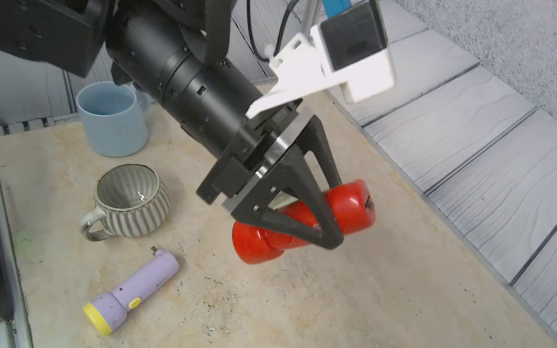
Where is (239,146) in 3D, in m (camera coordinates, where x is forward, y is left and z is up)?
(0.199, 0.025, 0.016)

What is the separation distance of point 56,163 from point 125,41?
43.0 centimetres

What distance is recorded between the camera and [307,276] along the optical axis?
47.4 cm

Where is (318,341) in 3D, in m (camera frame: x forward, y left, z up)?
(0.414, -0.059, -0.229)

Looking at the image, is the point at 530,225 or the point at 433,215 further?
the point at 433,215

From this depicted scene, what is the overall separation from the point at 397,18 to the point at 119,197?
637 millimetres

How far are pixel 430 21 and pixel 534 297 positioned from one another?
0.525 meters

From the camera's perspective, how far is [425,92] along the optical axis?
2.049 ft

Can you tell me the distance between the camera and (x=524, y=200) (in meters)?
0.505

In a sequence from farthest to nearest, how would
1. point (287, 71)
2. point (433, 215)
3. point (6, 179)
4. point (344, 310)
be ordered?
1. point (433, 215)
2. point (6, 179)
3. point (344, 310)
4. point (287, 71)

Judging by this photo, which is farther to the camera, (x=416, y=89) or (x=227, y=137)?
(x=416, y=89)

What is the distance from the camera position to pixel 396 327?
445 mm

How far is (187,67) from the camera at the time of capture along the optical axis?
203mm

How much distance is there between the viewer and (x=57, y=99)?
0.608 m

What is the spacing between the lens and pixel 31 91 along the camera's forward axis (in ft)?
1.905

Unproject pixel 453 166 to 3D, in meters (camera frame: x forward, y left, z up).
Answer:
(0.596, -0.364, 0.012)

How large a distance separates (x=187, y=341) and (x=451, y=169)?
0.571 m

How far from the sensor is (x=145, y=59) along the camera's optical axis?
0.669 feet

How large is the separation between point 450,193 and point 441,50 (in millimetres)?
269

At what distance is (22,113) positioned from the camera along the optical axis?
596 millimetres

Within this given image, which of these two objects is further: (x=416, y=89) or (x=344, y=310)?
(x=416, y=89)

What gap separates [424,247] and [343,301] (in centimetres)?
20.7

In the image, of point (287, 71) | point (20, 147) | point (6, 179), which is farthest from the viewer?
point (20, 147)
